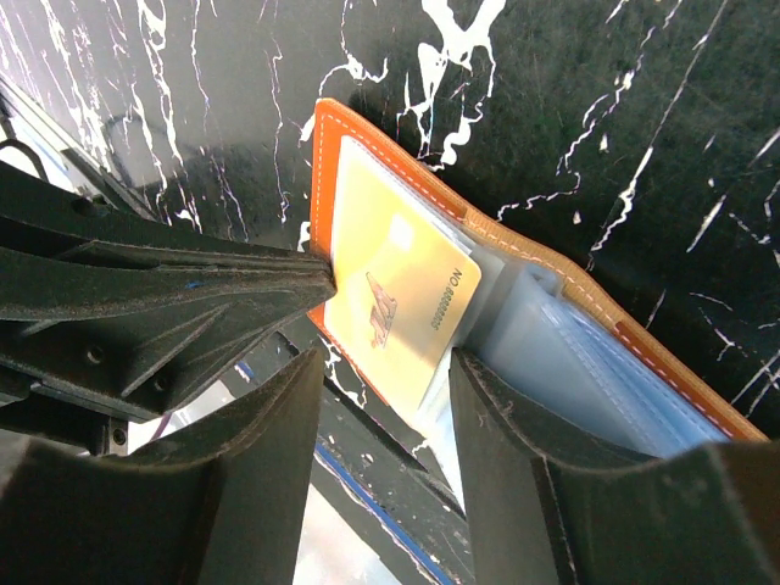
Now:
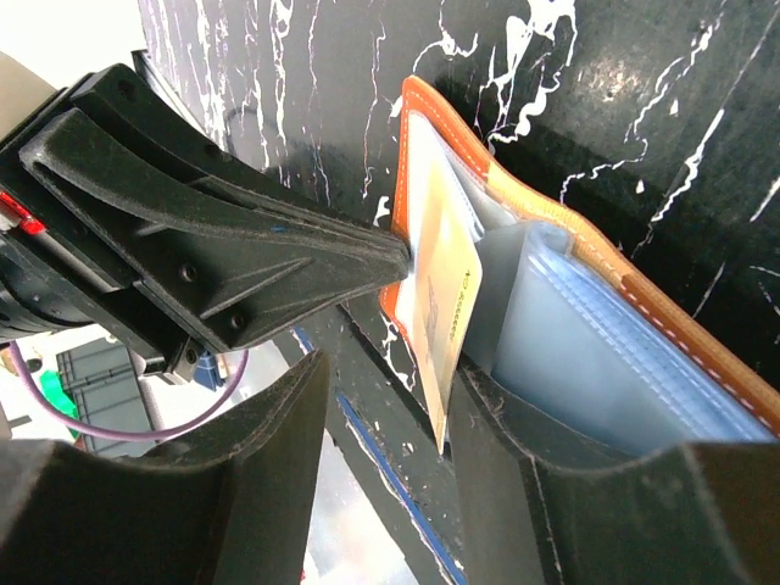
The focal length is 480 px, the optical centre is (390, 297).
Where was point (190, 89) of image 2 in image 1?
[55, 101]
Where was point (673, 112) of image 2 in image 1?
[603, 148]
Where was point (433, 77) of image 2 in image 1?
[344, 100]
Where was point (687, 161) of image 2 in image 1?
[621, 195]
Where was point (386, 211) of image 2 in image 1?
[308, 235]
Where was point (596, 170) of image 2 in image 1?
[530, 200]
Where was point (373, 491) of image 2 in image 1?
[336, 499]
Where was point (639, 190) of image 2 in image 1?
[576, 221]
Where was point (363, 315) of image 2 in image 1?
[300, 337]
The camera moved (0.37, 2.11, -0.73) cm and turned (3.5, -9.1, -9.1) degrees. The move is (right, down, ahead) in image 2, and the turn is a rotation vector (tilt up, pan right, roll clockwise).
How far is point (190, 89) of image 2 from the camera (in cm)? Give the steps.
In image 1: (55, 101)
Lens distortion: small
Corrected for the turn = (55, 101) rotated by (-3.5, 9.1, 9.1) degrees = (192, 110)
Disparity in y = 110 - 89 = 21 px
Pixels from centre = 110 - 297 = -187 px
Depth = (focal length * move down - pixels from centre * move ahead) / disparity = (480 * 2.11 - (-187) * (-0.73)) / 21 = (1012.8 - 136.51) / 21 = 876.29 / 21 = 41.7 cm
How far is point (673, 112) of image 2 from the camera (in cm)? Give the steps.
In image 1: (603, 148)
Lens distortion: small
Corrected for the turn = (603, 148) rotated by (-3.5, 9.1, 9.1) degrees = (719, 212)
Disparity in y = 212 - 112 = 100 px
Pixels from centre = 212 - 297 = -85 px
Depth = (focal length * move down - pixels from centre * move ahead) / disparity = (480 * 2.11 - (-85) * (-0.73)) / 100 = (1012.8 - 62.05) / 100 = 950.75 / 100 = 9.5 cm
